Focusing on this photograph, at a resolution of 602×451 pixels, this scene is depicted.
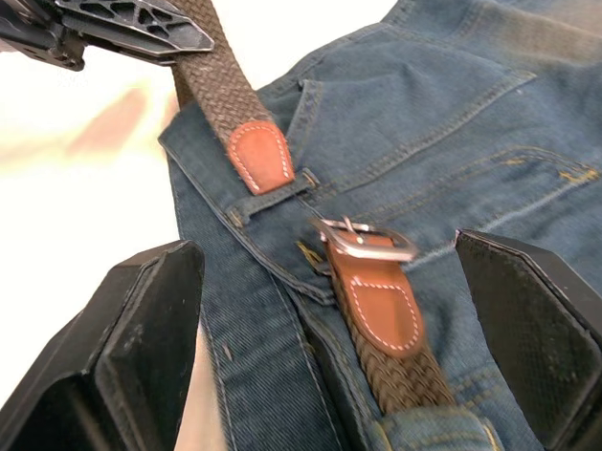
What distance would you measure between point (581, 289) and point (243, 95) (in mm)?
192

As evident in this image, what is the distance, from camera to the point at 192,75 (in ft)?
0.69

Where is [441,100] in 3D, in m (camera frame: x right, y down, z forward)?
(0.104, -0.093, 0.277)

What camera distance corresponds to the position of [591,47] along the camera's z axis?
290 mm

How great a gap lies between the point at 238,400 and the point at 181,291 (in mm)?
86

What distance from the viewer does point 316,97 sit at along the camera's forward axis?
27.3 cm

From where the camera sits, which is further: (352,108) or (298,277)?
(352,108)

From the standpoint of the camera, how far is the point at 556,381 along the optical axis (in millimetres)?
64

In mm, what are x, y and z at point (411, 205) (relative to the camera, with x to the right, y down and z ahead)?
(60, -11, 205)

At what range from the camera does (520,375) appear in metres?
0.07

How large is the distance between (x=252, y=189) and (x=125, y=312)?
14.7cm

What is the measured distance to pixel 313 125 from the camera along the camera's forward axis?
25.9 centimetres

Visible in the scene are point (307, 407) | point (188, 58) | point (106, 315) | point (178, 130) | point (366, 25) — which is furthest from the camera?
point (366, 25)

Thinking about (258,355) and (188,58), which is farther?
(188,58)

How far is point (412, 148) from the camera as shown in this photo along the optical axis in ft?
0.81

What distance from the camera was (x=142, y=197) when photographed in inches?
9.64

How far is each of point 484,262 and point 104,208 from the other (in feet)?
0.76

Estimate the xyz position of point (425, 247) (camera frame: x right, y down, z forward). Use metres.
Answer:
(0.061, 0.011, 0.183)

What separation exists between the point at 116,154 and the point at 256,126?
12.3cm

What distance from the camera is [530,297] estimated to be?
0.07 m

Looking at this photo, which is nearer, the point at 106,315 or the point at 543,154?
the point at 106,315

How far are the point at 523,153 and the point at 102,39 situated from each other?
0.795 feet

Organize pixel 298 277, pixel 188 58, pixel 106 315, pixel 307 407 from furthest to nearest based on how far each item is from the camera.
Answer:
pixel 188 58, pixel 298 277, pixel 307 407, pixel 106 315
